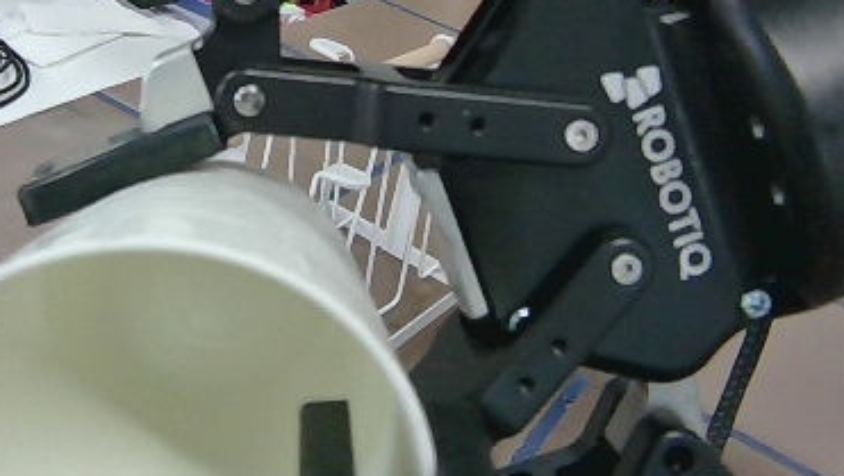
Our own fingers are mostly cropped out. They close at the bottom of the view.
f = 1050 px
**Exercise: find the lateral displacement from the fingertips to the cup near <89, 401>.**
Maybe 2.3 in to the left.

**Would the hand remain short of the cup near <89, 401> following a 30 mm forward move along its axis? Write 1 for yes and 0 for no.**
1

